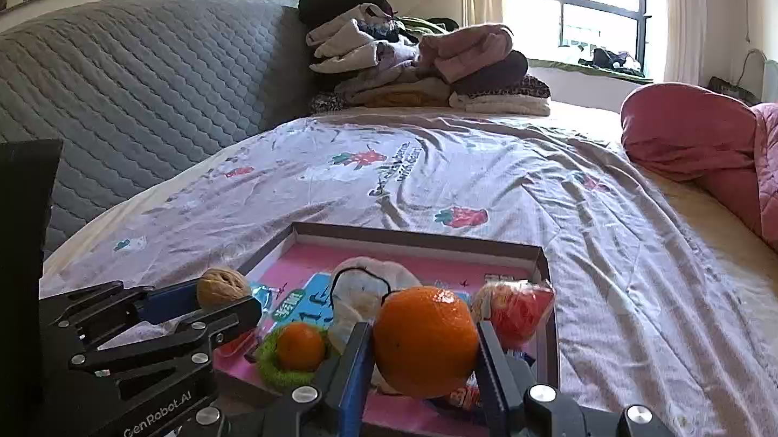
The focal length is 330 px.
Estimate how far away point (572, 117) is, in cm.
109.7
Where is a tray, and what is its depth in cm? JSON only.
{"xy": [300, 256], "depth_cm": 37.7}
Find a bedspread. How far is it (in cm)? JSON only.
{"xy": [654, 327], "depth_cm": 25.7}
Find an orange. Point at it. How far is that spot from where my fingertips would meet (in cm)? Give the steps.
Where the fingertips would meet: at (427, 337), depth ≈ 12.9 cm
Orange: at (426, 339), depth ≈ 9.8 cm
Ahead = object depth - fingertip depth = 9.8 - 12.9 = -3.1 cm
Right of the fingertips ≈ -0.1 cm
Down from the fingertips ≈ -0.8 cm
Straight-line distance = √(ahead² + right² + down²) = √((-3.1)² + (-0.1)² + (-0.8)²) = 3.2 cm
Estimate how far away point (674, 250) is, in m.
0.35
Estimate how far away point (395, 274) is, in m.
0.25
